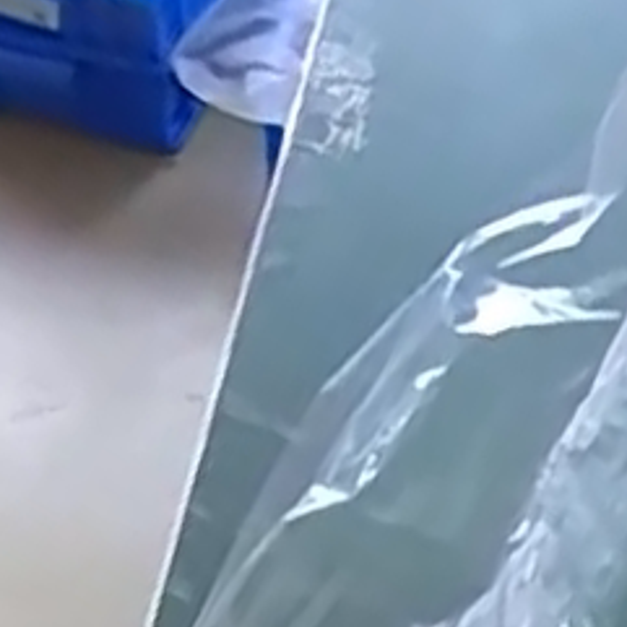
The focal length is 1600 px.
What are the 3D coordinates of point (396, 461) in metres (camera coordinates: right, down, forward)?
(0.017, 0.031, 0.332)

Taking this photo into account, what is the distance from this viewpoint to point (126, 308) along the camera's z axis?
1.510 m

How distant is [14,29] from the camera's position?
154.5cm

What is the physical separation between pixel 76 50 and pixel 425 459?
125.1 centimetres

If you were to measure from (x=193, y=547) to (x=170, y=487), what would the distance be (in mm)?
1042

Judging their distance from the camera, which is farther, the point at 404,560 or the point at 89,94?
the point at 89,94

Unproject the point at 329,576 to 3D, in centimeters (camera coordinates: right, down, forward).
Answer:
(0.3, 5.3, 32.6)

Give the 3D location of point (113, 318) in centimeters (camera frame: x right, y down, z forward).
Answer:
(-18.6, 0.4, 150.1)

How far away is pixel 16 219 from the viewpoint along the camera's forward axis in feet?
5.250

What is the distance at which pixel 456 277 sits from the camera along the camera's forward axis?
13.94 inches

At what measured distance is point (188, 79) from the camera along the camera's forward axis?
150.2 cm

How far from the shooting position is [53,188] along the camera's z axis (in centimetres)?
162.7

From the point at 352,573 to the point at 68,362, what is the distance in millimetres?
1172

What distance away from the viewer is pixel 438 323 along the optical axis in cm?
34.9

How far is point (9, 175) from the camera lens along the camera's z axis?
162.9 centimetres

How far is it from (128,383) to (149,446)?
0.222ft

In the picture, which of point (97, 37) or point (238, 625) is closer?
point (238, 625)

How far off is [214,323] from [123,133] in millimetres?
227

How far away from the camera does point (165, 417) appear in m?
1.416

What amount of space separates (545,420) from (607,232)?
2.04 inches
